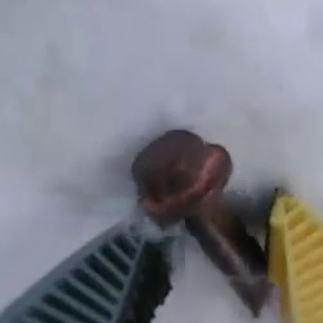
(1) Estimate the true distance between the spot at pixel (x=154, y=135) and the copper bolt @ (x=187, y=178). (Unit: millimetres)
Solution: 15 mm
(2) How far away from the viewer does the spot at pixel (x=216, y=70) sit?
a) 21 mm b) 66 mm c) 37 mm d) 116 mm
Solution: d) 116 mm
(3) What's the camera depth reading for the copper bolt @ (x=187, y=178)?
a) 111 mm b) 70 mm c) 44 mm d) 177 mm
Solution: a) 111 mm
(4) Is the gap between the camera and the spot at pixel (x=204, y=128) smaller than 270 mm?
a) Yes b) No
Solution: a) Yes
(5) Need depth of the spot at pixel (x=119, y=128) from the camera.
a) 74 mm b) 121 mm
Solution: b) 121 mm
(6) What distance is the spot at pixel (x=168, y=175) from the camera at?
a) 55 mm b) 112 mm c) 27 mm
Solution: b) 112 mm
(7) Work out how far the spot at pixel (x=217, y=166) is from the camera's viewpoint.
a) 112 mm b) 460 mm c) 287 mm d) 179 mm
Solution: a) 112 mm
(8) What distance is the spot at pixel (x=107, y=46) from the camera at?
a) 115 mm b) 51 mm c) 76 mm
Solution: a) 115 mm
